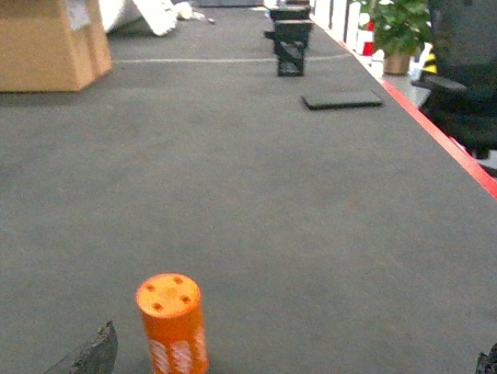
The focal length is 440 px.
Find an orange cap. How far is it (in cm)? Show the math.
Pixel: (174, 330)
Endpoints: (146, 334), (203, 325)
Span in the image = √((203 − 146)² + (334 − 325)²) = 58 px
Real span ≈ 4.2 cm
Distance from the camera = focal length × real span ÷ span in the image = 440 × 4.2 ÷ 58 = 31.9 cm
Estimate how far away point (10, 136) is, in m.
0.844
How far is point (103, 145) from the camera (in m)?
0.793
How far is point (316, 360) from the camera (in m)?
0.369
